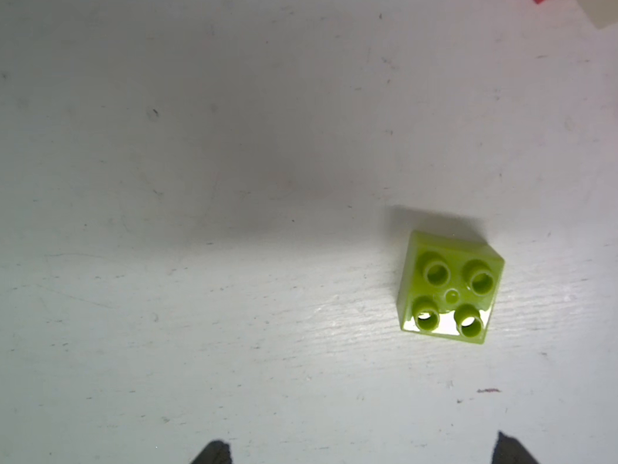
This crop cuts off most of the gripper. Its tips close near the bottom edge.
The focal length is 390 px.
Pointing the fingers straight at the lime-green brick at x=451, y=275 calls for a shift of 3.0 cm to the right and 1.5 cm up.
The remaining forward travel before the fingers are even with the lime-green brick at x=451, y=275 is 5.4 cm.
